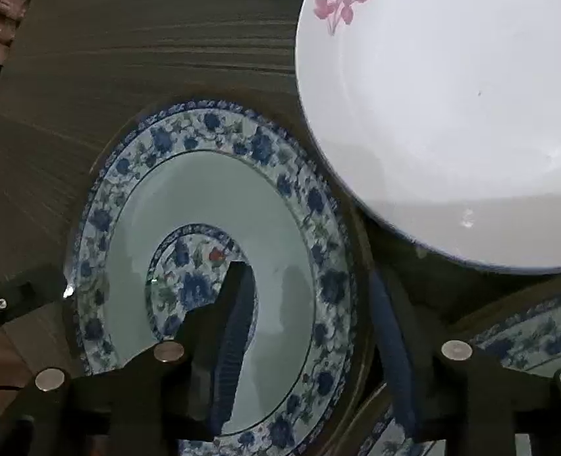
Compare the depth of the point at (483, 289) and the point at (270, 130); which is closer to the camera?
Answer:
The point at (483, 289).
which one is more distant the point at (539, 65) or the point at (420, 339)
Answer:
The point at (539, 65).
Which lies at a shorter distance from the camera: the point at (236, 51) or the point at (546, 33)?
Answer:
The point at (546, 33).
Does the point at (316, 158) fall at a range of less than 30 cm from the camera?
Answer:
Yes.
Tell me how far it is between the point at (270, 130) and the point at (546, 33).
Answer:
About 11.8 cm.
